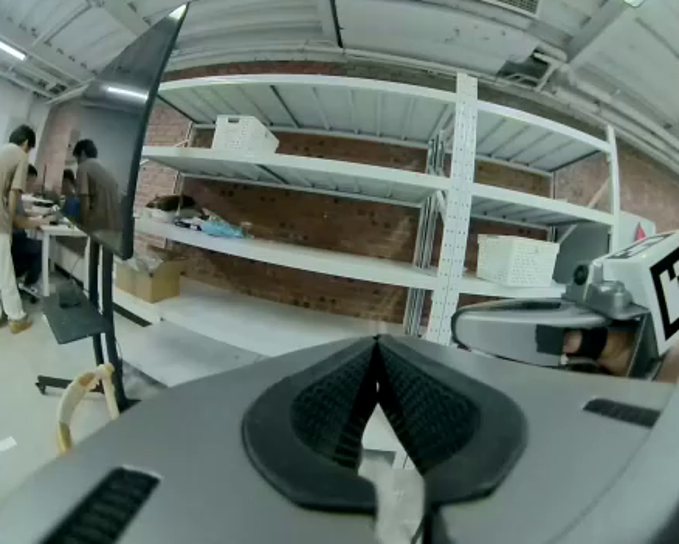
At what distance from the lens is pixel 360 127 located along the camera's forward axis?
1340mm

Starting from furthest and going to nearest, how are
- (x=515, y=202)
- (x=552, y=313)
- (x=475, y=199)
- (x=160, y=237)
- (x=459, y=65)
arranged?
(x=160, y=237)
(x=459, y=65)
(x=475, y=199)
(x=515, y=202)
(x=552, y=313)

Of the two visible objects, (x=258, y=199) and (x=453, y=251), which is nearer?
(x=453, y=251)

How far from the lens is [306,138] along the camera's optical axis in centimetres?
152.0

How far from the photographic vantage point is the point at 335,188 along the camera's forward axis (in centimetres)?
145.5

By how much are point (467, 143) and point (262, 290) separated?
1.59m

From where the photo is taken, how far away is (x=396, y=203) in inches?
58.95

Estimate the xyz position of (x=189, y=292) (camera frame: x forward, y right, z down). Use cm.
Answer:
(147.5, -98.7, 15.8)

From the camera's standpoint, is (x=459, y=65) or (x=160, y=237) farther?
(x=160, y=237)

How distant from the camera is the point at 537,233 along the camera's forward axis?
1361mm

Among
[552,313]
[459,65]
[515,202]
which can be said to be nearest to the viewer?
[552,313]

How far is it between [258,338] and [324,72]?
1.90 metres

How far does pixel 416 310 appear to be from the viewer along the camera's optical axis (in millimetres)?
1519

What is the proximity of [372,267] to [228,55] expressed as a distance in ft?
7.26

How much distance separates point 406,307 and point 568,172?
1.72m

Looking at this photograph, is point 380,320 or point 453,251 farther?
point 380,320

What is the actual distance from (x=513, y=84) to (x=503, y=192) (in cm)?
128.1

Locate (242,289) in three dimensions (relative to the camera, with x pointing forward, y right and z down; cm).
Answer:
(174.4, -72.1, 13.8)

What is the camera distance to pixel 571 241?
111.0cm

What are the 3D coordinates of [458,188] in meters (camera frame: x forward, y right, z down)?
(0.840, 0.486, -0.337)

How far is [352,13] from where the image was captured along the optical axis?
3.041ft

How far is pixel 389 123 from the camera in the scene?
46.80 inches

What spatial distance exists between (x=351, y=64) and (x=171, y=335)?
250.4 centimetres
